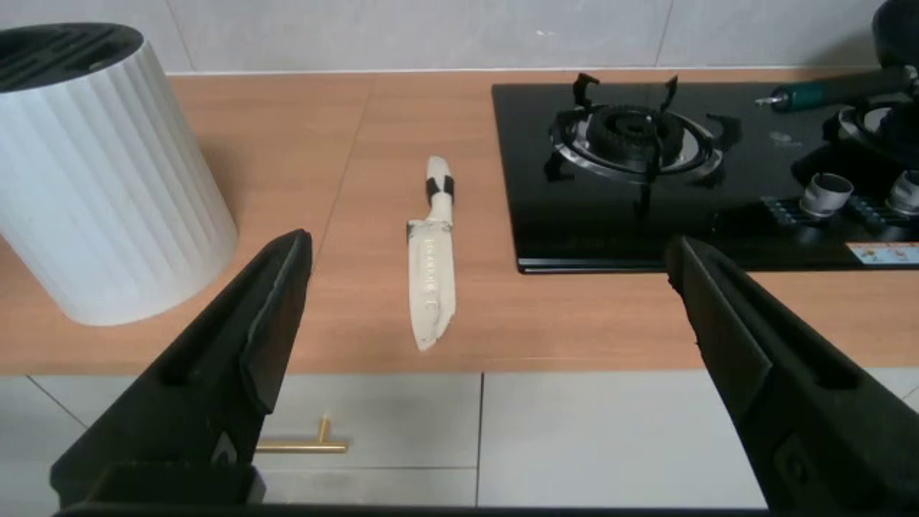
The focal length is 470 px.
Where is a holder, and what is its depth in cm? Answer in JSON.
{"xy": [99, 171], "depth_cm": 32.5}
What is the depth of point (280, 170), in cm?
55.9
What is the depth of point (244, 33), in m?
0.792
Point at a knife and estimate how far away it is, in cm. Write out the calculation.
Location: (432, 259)
Endpoints: (408, 253), (453, 252)
Size in the image = sqrt((453 - 408)**2 + (253 - 252)**2) = 45 px
Actual size ~ 4.2 cm
Distance = focal length * actual size / size in the image = 470 * 4.2 / 45 = 43.9 cm
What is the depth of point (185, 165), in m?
0.381
